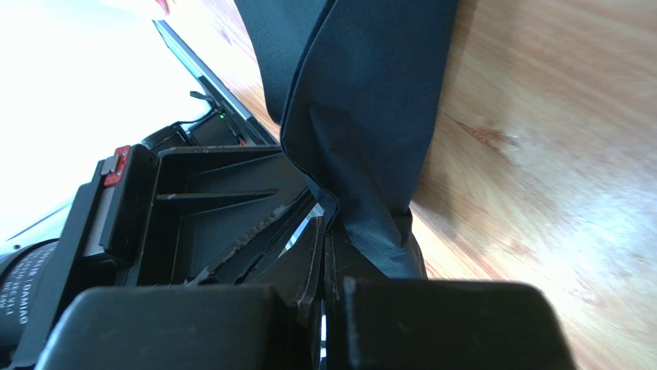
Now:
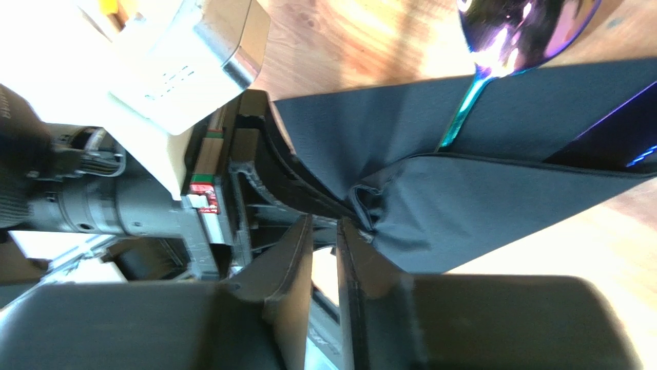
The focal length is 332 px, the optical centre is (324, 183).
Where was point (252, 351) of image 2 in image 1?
on the gripper
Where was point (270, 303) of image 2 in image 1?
on the gripper
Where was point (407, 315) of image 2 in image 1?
on the gripper
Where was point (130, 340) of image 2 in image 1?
on the gripper
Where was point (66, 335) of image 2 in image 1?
on the gripper
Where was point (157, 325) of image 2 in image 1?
on the gripper
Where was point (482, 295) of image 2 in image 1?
on the gripper
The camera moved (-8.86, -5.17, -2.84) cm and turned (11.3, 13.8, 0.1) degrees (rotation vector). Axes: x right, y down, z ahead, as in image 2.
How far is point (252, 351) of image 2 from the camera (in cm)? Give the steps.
Match in image 1: it moves with the camera, so can't triangulate
Depth ~ 5.2 cm
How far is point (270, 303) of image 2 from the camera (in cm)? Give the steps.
Match in image 1: it moves with the camera, so can't triangulate
Depth ~ 4.9 cm
